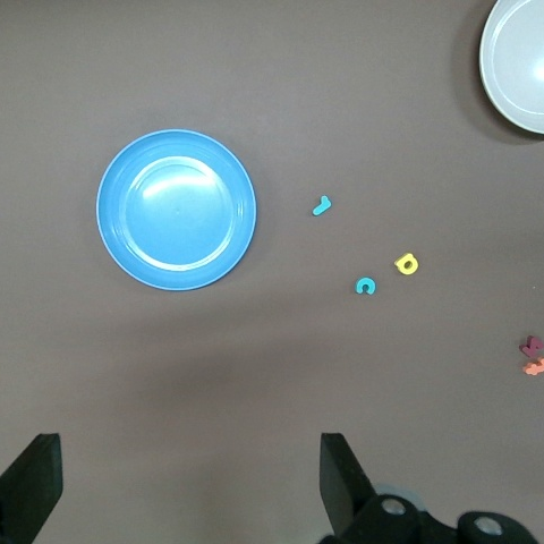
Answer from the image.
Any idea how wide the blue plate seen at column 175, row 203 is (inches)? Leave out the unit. 7.8
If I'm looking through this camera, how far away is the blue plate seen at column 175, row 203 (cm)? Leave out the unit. 56.0
